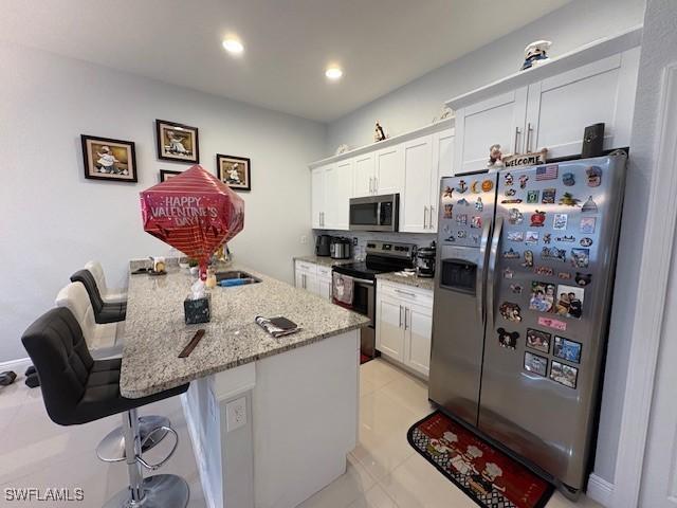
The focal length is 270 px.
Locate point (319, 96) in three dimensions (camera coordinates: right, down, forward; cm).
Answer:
(-22, -190, 329)

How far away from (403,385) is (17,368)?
11.8 feet

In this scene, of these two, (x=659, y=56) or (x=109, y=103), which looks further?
(x=109, y=103)

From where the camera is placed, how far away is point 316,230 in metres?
4.41

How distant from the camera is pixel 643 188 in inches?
47.2

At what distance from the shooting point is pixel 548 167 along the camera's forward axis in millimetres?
1376

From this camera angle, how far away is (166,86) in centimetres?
299

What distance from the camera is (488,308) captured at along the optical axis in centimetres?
164

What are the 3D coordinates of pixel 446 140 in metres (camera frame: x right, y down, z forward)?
(0.94, -0.98, 2.35)

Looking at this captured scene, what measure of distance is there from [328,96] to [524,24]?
1.97 metres

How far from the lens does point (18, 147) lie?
2.43 metres

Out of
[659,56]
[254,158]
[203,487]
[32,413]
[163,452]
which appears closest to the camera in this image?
[659,56]

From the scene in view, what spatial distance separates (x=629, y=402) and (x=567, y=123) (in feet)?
4.72

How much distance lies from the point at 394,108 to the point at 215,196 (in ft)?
9.17

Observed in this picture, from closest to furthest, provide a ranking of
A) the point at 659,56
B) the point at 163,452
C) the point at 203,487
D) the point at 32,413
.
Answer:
the point at 659,56, the point at 203,487, the point at 163,452, the point at 32,413

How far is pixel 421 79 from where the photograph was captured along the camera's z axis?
2.86m

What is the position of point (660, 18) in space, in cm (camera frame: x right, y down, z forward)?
(134, -98, 113)

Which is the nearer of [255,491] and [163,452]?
[255,491]

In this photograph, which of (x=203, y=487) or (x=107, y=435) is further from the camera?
(x=107, y=435)

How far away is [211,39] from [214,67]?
446 millimetres

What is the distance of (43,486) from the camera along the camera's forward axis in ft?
4.81

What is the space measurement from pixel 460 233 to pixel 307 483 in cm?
166

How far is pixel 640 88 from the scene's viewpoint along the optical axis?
1.19 meters
